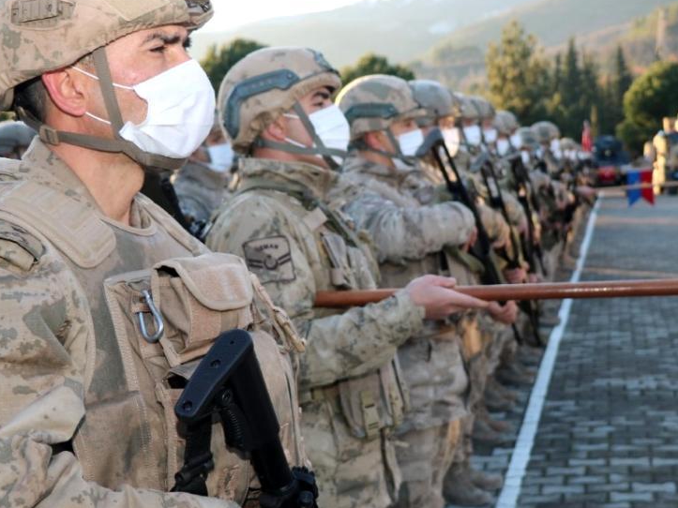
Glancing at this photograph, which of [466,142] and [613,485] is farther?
[466,142]

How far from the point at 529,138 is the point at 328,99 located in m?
14.8

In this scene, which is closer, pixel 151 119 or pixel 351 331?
pixel 151 119

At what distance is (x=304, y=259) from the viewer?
3499mm

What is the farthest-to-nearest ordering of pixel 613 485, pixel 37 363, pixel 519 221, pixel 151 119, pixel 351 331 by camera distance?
pixel 519 221
pixel 613 485
pixel 351 331
pixel 151 119
pixel 37 363

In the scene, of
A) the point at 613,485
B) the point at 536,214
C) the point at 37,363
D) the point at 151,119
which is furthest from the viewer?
the point at 536,214

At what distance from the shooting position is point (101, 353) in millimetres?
1915

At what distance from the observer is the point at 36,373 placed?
1761mm

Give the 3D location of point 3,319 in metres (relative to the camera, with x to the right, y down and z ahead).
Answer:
(-0.52, 0.10, 1.73)

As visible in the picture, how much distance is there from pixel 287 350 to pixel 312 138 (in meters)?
1.60

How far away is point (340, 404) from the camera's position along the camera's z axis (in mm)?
3673

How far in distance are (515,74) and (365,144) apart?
68721 millimetres

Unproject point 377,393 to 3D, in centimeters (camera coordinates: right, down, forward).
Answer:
(13, 47, 368)

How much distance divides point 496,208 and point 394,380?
191 inches

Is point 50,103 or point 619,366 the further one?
point 619,366

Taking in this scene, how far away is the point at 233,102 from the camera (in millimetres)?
3954

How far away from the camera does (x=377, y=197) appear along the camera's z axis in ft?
17.0

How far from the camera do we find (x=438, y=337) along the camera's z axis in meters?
5.03

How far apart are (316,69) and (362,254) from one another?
0.71 m

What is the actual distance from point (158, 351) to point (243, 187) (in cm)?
181

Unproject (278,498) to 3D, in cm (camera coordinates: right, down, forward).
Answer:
(-11, 45, 204)

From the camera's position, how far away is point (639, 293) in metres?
3.35

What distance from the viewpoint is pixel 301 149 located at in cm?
391
